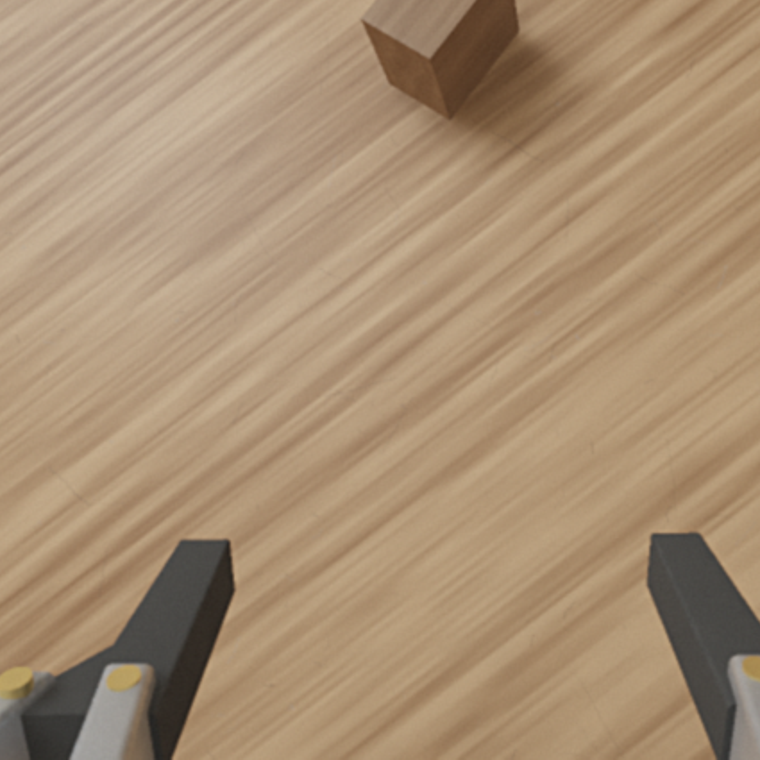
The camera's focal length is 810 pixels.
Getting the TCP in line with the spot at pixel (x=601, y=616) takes 2 inches right and 2 inches down.
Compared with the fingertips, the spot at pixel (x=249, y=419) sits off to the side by 2 inches left.
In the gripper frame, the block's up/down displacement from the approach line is 4 inches up.
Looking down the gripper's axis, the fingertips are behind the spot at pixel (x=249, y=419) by 4 inches.
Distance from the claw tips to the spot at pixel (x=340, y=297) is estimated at 5 inches.
